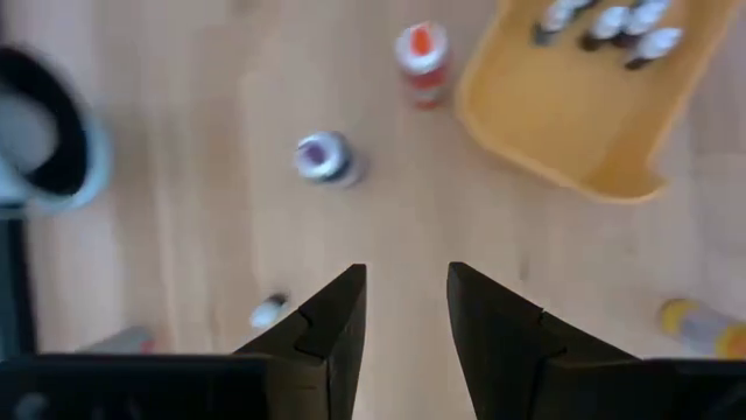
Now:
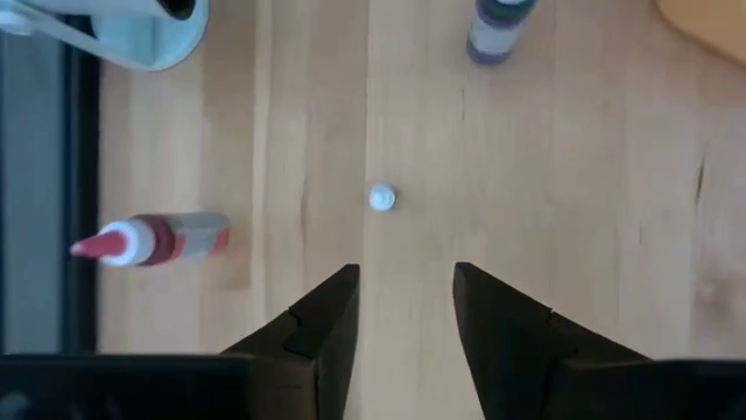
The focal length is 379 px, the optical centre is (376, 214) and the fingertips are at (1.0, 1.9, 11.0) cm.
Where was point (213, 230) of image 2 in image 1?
[138, 341]
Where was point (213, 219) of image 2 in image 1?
[137, 331]
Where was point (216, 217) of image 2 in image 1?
[139, 329]
